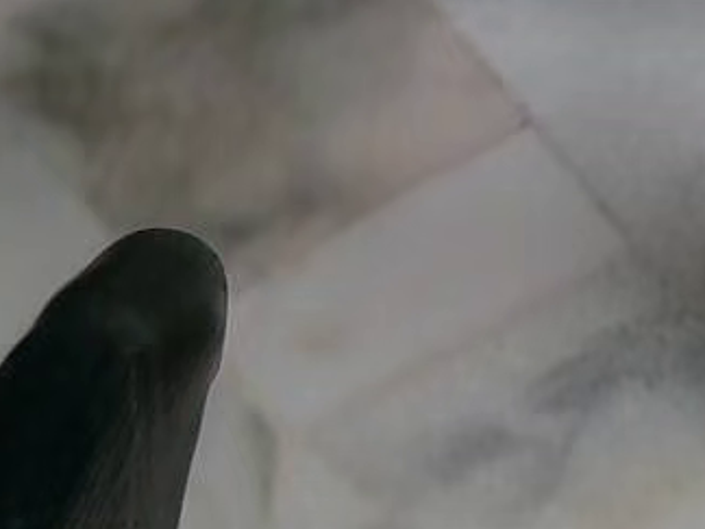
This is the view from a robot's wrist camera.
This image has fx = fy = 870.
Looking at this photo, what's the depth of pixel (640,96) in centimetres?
around 56.7 centimetres

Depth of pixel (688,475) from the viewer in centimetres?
around 59.8 centimetres

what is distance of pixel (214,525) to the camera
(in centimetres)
around 70.8 centimetres

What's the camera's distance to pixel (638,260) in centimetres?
around 58.3 centimetres

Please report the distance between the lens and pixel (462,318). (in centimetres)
around 62.4 centimetres

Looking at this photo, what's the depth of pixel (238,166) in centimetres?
around 65.5 centimetres

